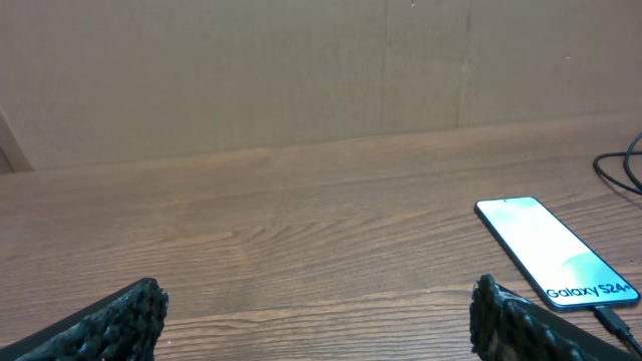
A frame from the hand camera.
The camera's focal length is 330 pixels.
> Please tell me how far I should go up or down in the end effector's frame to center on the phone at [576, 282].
Move the gripper 13.5 centimetres down.
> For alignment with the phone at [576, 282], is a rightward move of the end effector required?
Yes
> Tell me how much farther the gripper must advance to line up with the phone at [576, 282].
It's 14.8 centimetres.
